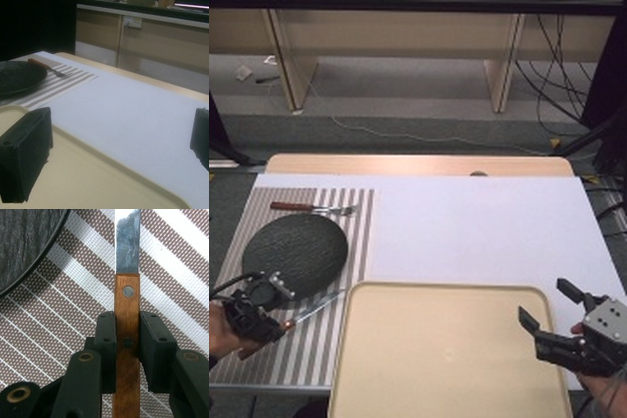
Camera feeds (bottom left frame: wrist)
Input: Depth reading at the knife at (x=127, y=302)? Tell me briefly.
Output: Looks like 9.2 centimetres.
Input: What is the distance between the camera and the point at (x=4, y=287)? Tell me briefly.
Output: Somewhere near 11.6 centimetres.
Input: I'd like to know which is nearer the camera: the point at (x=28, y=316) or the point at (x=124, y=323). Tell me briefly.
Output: The point at (x=124, y=323), by the look of it.
